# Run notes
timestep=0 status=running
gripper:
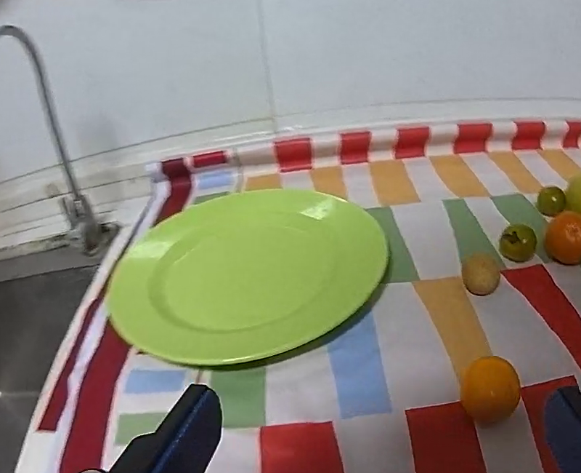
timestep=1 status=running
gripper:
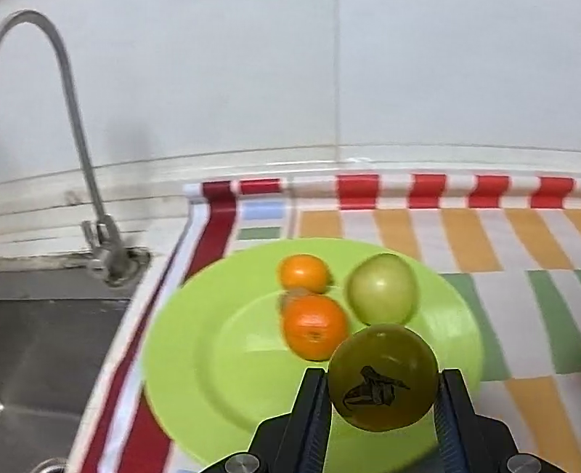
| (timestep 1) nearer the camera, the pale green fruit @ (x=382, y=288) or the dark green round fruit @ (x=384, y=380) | The dark green round fruit. |
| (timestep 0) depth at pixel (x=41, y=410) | 0.267 meters. |
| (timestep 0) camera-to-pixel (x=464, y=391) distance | 0.205 meters. |
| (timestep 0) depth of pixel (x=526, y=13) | 0.422 meters. |
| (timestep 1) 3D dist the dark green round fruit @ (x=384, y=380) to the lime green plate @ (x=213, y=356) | 0.207 meters. |
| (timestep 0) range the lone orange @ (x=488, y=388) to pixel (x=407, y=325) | 0.085 meters. |
